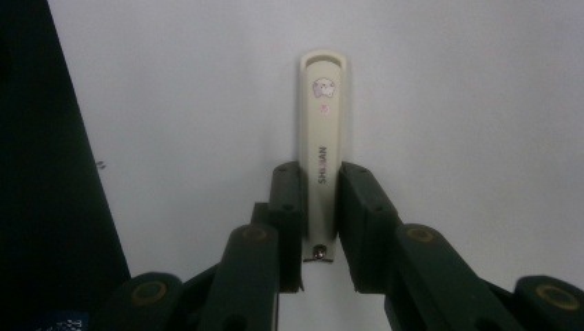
- What is the distance between the camera and the point at column 48, row 48? Answer in meters. Roughly is fine.
= 0.10
- How far is the point at column 415, row 61 away from the point at column 493, row 54? Answer in meters. Roughly is fine.
= 0.03
- Now find how far the point at column 222, row 139 is from the point at column 474, row 195. Answer in meters. Roughly is fine.
= 0.10
